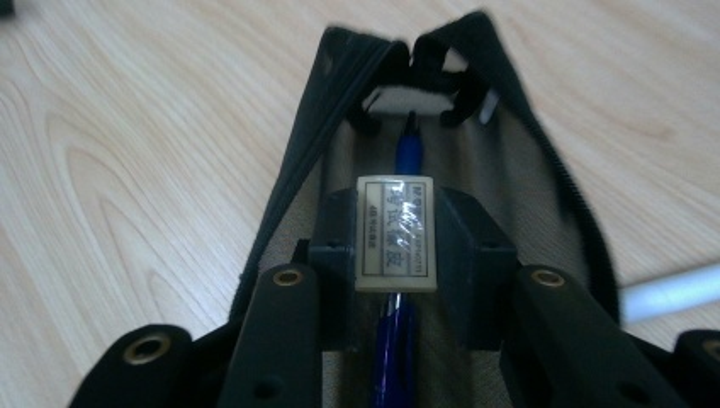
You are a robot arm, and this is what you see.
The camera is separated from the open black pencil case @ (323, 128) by 11.3 centimeters.
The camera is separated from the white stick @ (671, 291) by 14.1 centimeters.
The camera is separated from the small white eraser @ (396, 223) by 10.4 centimeters.
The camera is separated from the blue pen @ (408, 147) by 17.2 centimeters.
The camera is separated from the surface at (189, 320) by 16.4 centimeters.
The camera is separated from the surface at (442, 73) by 14.5 centimeters.
